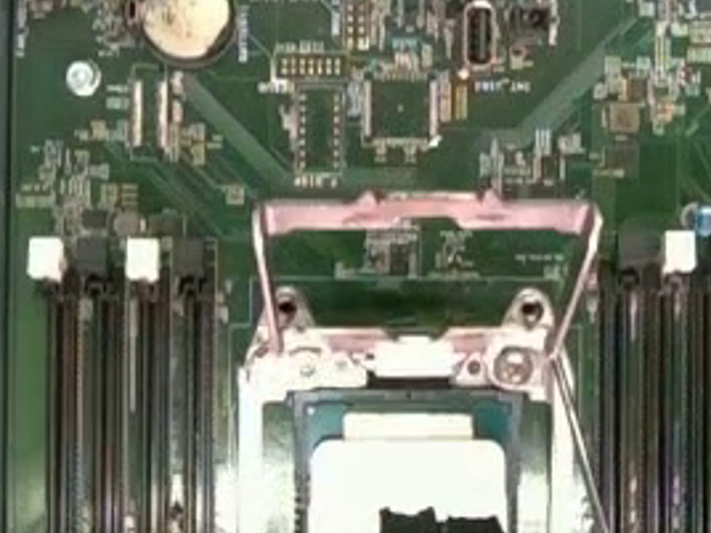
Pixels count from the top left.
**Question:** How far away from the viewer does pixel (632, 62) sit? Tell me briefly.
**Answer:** The depth is 23.9 cm.

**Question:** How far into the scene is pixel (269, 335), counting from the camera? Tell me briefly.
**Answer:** Close to 24.1 cm.

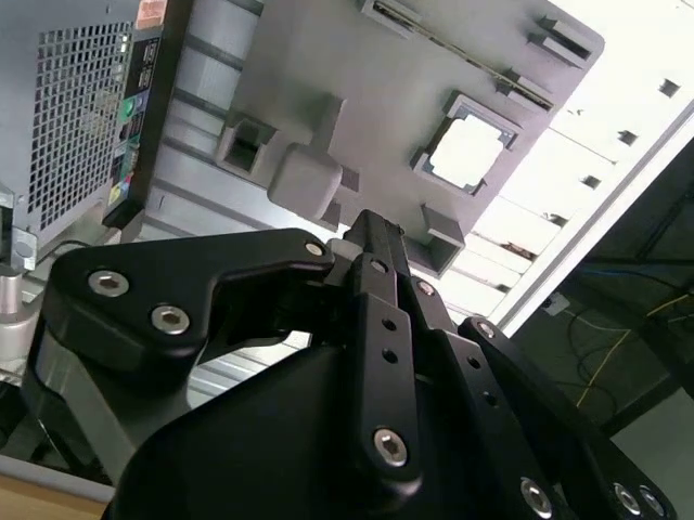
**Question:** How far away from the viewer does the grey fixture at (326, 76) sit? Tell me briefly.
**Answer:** The depth is 30.6 cm.

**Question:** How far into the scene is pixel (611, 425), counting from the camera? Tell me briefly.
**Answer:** Close to 174.6 cm.

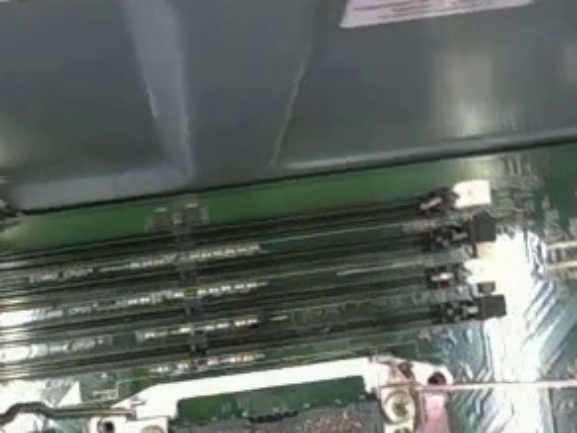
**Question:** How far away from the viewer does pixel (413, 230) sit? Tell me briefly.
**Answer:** The depth is 22.7 cm.

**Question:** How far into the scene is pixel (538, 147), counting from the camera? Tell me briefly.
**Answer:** Close to 23.7 cm.

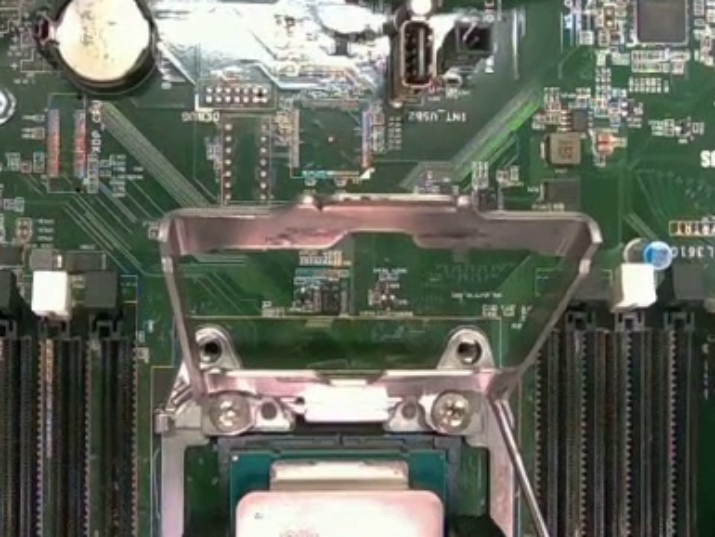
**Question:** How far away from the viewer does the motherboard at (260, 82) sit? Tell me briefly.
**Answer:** The depth is 16.0 cm.

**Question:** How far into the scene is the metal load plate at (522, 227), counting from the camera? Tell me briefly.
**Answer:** Close to 16.5 cm.

